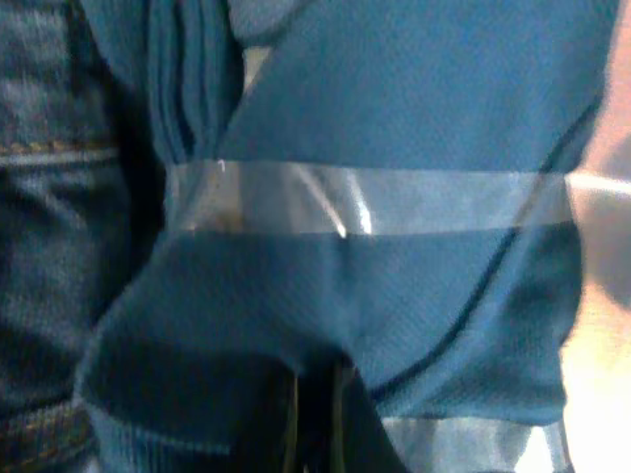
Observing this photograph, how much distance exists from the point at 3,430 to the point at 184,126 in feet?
0.247

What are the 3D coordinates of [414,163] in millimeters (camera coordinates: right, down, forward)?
(28, -21, 123)

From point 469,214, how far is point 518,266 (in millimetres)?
23

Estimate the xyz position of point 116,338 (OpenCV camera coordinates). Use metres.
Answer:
(-0.043, 0.022, 0.091)

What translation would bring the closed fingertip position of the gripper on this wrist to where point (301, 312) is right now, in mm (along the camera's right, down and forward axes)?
(1, -16, 10)

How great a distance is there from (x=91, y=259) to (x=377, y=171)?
7.6 centimetres

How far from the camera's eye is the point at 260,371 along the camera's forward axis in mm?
99

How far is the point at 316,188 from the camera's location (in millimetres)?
115

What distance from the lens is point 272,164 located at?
0.111m

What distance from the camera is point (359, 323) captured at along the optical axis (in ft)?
0.373

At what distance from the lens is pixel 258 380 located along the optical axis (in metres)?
0.098

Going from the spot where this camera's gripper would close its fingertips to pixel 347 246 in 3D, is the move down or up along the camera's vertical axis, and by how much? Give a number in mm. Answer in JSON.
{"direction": "up", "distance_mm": 32}

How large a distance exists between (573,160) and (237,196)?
114mm

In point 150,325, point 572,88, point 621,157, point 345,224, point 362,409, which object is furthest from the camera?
point 621,157

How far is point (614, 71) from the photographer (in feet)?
0.609

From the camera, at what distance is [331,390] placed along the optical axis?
3.79 inches

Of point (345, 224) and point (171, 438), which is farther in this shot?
point (345, 224)

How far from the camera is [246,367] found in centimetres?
9.8

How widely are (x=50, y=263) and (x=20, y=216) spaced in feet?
0.037

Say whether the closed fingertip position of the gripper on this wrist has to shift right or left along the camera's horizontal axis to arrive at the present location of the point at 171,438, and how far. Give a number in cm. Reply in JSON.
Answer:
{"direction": "left", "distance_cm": 2.6}

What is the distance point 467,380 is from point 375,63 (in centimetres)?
9.4

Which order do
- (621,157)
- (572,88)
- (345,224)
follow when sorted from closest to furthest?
(345,224)
(572,88)
(621,157)

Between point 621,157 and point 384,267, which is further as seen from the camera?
point 621,157

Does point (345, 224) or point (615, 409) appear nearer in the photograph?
point (345, 224)

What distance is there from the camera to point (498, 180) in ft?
0.442

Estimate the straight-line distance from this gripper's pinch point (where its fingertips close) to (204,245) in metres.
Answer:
0.040

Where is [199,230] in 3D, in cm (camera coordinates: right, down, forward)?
(-2.9, -0.1, 10.3)
